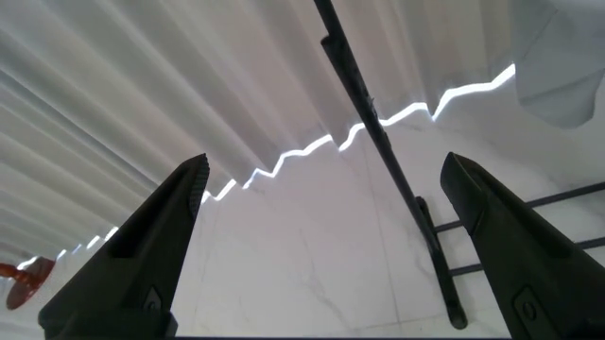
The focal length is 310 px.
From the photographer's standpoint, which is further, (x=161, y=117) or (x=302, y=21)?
(x=161, y=117)

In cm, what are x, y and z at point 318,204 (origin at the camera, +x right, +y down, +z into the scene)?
(7.4, 13.3, 121.6)

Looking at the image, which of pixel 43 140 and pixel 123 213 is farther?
pixel 123 213

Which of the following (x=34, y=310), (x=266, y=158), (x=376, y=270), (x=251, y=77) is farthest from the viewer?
(x=34, y=310)

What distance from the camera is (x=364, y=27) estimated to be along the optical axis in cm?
102.9

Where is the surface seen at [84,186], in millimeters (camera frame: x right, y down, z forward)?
(-1071, 78, 1518)

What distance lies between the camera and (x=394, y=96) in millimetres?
1233

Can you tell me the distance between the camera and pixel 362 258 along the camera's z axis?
3.238ft

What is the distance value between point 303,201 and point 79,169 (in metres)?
1.07

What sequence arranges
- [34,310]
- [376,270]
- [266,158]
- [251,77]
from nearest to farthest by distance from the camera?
[376,270]
[251,77]
[266,158]
[34,310]

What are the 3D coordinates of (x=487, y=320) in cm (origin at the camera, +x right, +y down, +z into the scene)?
(45.8, 36.6, 73.8)

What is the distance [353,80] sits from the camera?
17.74 inches

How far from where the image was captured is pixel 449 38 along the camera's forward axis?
105.9 centimetres

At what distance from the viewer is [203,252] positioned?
4.495 feet

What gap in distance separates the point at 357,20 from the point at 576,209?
82.8cm

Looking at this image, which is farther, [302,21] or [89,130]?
[89,130]

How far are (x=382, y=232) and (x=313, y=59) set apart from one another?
0.66m

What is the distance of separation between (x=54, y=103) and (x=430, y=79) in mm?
1453

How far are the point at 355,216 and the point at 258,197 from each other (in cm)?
50.6

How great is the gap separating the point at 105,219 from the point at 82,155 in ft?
1.65

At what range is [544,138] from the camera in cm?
94.0

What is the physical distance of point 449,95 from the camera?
4.000ft

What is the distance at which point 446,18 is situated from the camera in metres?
1.01
